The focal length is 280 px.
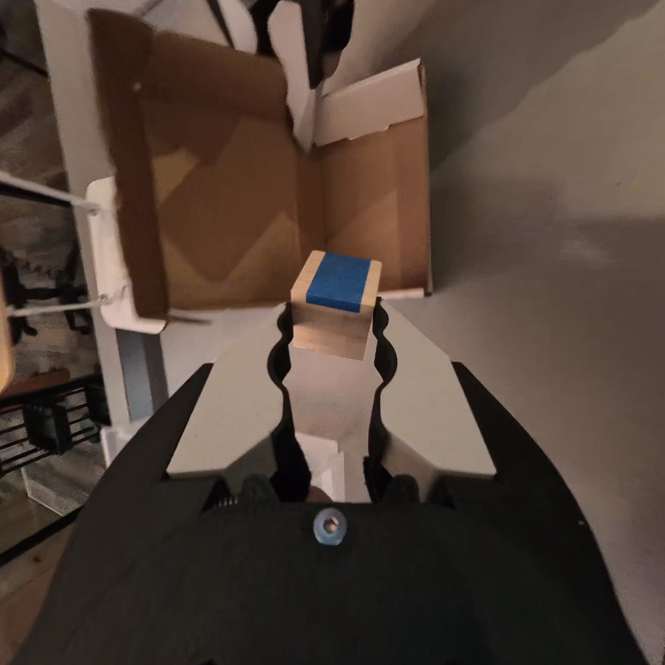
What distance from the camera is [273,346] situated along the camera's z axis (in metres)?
0.100

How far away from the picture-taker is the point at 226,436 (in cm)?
6.9

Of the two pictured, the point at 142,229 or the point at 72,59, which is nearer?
the point at 142,229

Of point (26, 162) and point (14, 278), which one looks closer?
point (14, 278)

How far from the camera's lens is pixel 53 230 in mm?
1949

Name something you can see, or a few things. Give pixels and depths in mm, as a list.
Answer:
- open mailer box [223,201]: 213 mm
- taped wooden cube [334,302]: 126 mm

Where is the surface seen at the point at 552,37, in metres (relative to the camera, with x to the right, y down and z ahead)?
(0.152, -0.204, 0.193)

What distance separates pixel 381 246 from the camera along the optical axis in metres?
0.264

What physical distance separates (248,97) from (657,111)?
10.59 inches

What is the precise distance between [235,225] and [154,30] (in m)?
0.107

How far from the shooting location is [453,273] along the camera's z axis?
0.243 metres

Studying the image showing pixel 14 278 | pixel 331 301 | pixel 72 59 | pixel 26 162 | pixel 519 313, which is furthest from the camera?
pixel 26 162

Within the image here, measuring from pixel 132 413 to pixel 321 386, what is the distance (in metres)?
0.397

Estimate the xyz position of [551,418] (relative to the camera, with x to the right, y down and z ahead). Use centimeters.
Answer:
(18.0, 7.1, 22.9)

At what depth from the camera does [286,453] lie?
0.077 m

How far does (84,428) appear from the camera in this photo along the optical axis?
84.32 inches

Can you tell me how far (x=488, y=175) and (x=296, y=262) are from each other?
16.9cm

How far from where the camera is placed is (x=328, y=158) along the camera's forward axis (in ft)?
0.891
